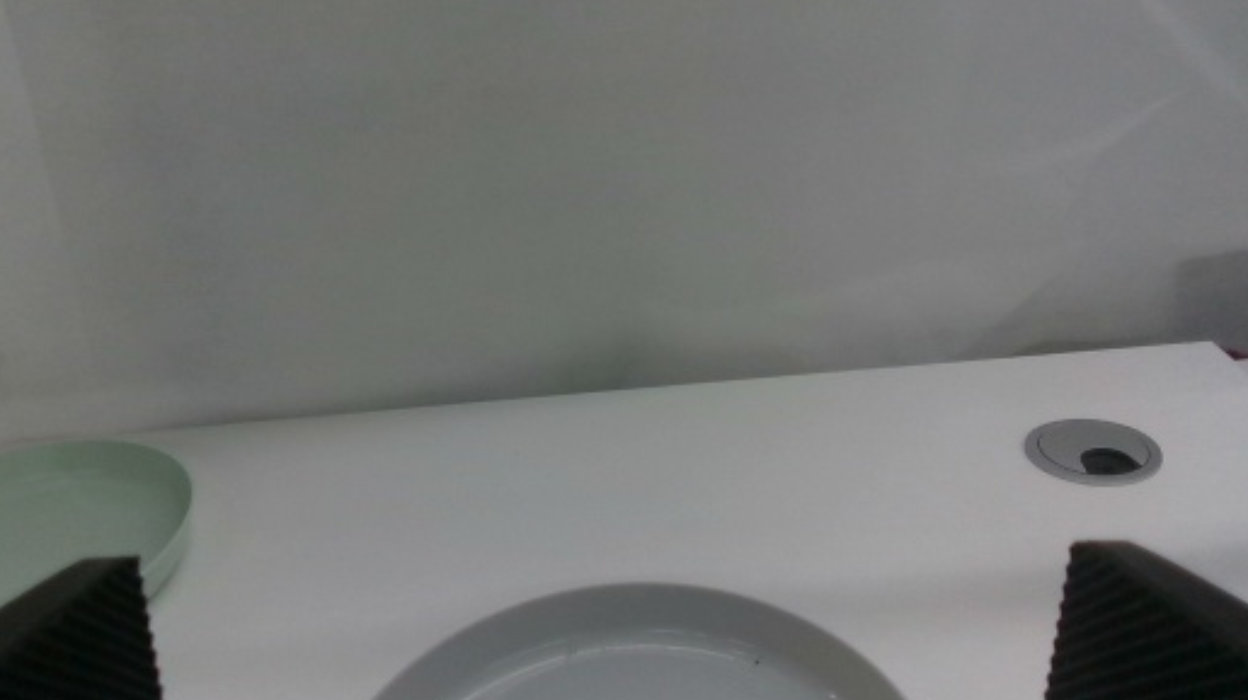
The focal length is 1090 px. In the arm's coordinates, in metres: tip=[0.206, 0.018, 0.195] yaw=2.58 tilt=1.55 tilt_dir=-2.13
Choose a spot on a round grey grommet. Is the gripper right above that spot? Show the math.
Round grey grommet: pixel (1094, 451)
Where the gripper would land: below the image
Gap right in the image ≈ 0.218 m
Gap up in the image ≈ 0.350 m
Image right, in the arm's axes = (cos(yaw), sin(yaw)) = (cos(2.58), sin(2.58)) = (-0.846, 0.533)
Image up, in the arm's axes = (-sin(yaw), cos(yaw)) = (-0.533, -0.846)
Move = gap right × image right + gap up × image up = 0.218 × (-0.846, 0.533) + 0.350 × (-0.533, -0.846) = (-0.371, -0.180) m
Goal = tip + move = (0.206, 0.018) + (-0.371, -0.180) = (-0.165, -0.162) m
Distance to move = √((-0.371)² + (-0.180)²) = 0.412 m
Lined up (within 0.02 m)? 0.412 ≥ 0.02, so no
